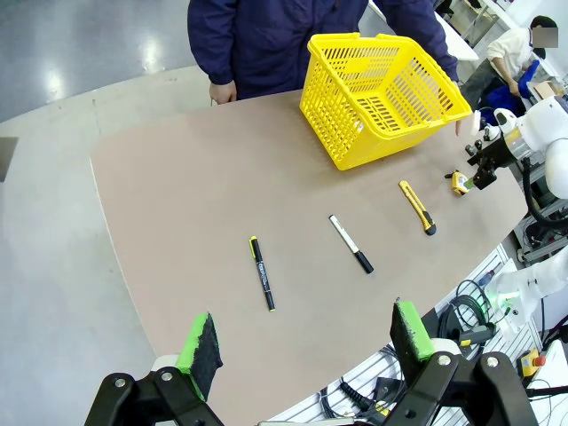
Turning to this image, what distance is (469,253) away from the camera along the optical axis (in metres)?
0.721

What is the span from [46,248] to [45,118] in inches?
30.97

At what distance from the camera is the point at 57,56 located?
1585 millimetres

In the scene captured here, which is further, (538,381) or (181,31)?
(181,31)

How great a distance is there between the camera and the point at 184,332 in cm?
47.3

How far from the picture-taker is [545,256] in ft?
6.734

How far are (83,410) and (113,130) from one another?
1.392 m

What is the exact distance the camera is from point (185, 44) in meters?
1.914

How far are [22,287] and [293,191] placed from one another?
1344 mm

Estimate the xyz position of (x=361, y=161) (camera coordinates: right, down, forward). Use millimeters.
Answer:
(166, -119, 667)

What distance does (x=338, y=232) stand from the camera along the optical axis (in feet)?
2.056

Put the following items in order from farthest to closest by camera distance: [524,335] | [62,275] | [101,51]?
[101,51]
[62,275]
[524,335]

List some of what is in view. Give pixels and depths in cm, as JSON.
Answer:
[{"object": "marker", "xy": [352, 244], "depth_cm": 61.8}, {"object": "pen", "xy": [263, 271], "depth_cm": 54.5}]

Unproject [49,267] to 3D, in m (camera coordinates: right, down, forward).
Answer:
(-1.064, 0.231, 1.170)

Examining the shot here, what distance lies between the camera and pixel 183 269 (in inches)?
20.17

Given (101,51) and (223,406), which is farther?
(101,51)

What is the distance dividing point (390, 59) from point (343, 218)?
0.441 meters

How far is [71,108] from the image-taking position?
1484mm
